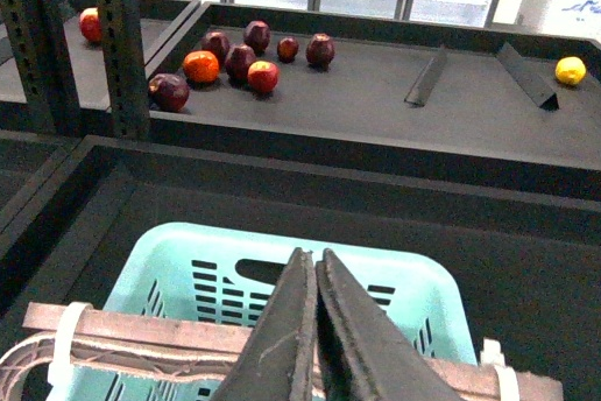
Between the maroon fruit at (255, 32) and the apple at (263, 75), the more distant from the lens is the maroon fruit.
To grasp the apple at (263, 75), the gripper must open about 6.8 cm.
